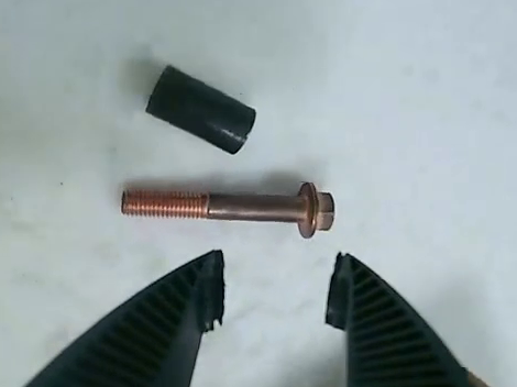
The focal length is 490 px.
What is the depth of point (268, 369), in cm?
20.3
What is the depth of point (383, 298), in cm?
10.9
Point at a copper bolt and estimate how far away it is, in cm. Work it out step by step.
Position in the image: (230, 205)
Edge pixels: (121, 210), (333, 210)
Size in the image = 333 - 121 = 212 px
Physical size ≈ 7.4 cm
Distance = focal length · physical size / size in the image = 490 · 7.4 / 212 = 17.1 cm
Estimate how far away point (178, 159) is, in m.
0.179
